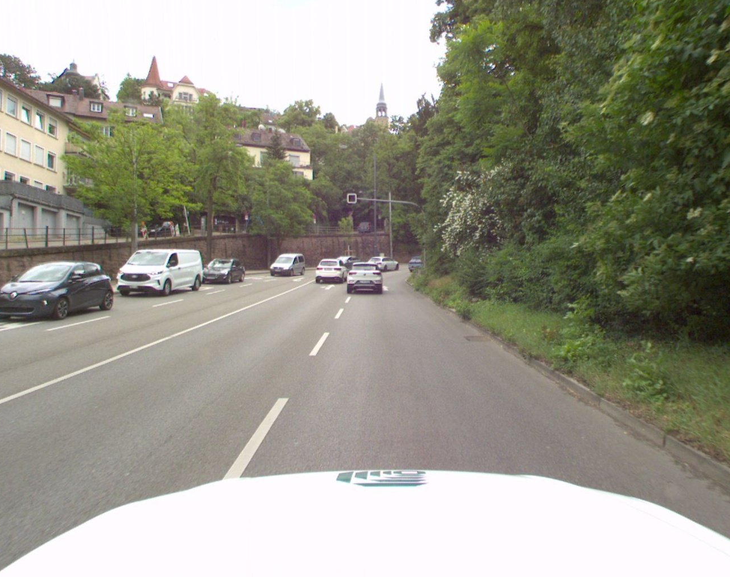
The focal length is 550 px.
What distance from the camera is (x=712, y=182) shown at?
4971 millimetres

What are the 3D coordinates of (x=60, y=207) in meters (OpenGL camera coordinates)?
(-23.55, 6.24, -42.53)

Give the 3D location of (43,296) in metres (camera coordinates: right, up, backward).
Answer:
(-8.43, -0.18, -14.54)

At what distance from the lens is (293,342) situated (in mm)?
11120

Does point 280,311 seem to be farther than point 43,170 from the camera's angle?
No

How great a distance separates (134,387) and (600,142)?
20.9ft

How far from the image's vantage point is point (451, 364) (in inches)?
336

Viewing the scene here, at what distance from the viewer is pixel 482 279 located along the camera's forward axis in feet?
57.3

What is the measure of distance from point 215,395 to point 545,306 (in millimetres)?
7688

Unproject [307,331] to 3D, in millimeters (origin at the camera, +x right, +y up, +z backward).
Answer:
(-1335, -970, -12942)

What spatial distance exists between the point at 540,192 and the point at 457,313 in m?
4.38

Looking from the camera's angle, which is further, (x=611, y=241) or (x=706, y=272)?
(x=611, y=241)

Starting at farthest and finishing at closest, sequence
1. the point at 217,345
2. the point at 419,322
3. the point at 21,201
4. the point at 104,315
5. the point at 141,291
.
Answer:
1. the point at 21,201
2. the point at 141,291
3. the point at 104,315
4. the point at 419,322
5. the point at 217,345

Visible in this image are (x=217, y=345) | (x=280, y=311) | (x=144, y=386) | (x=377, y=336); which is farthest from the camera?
(x=280, y=311)

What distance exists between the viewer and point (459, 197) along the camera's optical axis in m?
19.2

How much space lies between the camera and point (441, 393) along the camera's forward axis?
668 cm

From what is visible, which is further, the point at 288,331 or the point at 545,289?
the point at 288,331

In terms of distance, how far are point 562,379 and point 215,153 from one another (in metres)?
36.2

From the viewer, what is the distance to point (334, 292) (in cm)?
2838

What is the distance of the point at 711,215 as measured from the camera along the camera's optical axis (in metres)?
5.12

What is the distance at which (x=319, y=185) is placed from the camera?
256 ft

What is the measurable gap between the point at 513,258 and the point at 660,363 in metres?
9.04

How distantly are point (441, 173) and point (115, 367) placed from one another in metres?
18.7
